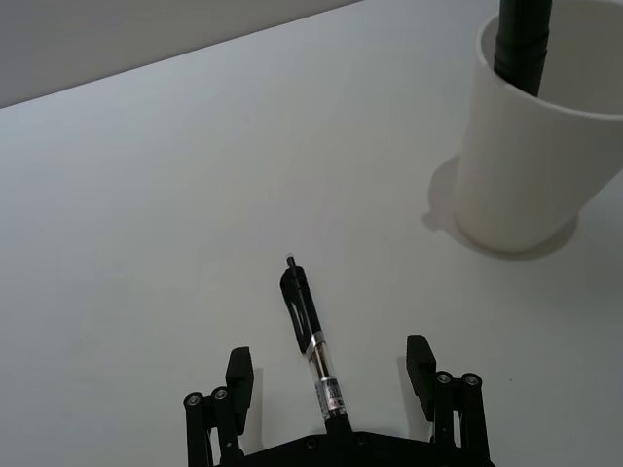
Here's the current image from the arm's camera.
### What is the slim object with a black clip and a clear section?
It is a pen.

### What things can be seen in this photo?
A pen, a white cup with a dark object in it, and a black gripper

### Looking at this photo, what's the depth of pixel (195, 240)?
255 mm from the camera.

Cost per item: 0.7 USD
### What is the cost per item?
0.7 USD

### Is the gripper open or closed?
The gripper is open.

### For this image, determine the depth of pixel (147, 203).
The camera is 275 mm from pixel (147, 203).

